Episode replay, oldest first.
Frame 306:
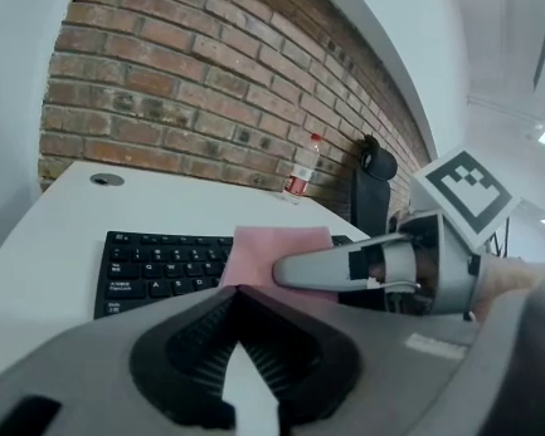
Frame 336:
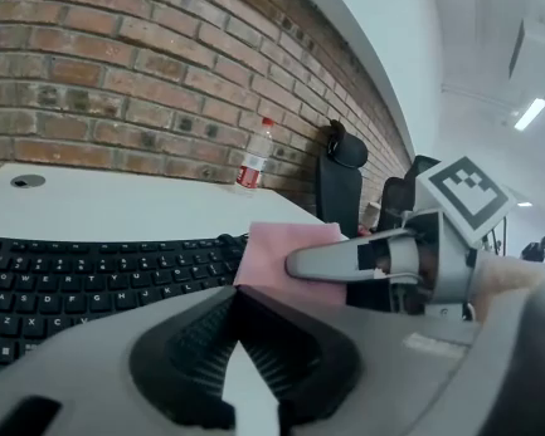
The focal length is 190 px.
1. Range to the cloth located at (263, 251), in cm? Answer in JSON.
{"result_cm": 19}
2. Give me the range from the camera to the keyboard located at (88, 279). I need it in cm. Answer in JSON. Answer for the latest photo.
{"result_cm": 11}
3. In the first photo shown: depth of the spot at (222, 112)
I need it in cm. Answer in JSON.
{"result_cm": 43}
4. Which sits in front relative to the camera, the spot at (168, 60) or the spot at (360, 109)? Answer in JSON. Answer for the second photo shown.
{"result": "spot at (168, 60)"}
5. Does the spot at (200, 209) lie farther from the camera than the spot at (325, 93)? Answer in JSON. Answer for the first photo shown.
{"result": false}
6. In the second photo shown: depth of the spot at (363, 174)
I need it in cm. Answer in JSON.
{"result_cm": 136}
